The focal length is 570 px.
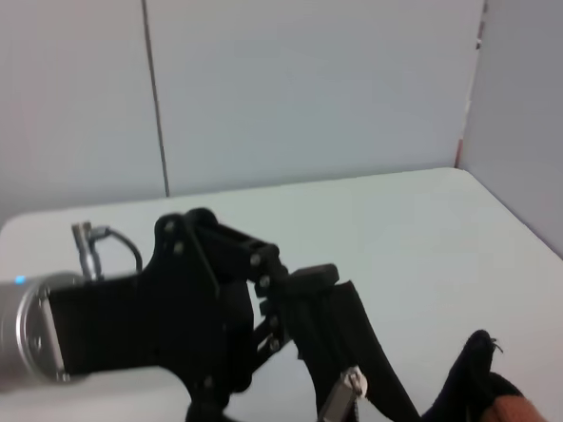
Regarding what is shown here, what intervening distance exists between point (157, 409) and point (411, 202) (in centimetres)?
39.6

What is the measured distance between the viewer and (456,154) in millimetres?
785

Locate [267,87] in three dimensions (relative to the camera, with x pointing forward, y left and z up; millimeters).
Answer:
(678, 16, 145)

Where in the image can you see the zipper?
(339, 403)

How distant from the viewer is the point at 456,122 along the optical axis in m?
0.758

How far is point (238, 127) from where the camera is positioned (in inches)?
27.42

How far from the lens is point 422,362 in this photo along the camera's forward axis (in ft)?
1.567

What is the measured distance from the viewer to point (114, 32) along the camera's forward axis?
0.611 meters

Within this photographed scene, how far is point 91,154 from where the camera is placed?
0.678 metres

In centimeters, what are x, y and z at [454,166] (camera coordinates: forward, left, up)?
(79.3, -23.8, 6.1)

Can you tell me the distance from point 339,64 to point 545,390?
16.23 inches

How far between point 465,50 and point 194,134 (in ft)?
1.133

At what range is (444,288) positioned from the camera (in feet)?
1.831

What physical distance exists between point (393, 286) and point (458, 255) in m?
0.093

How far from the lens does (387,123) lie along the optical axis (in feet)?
2.420
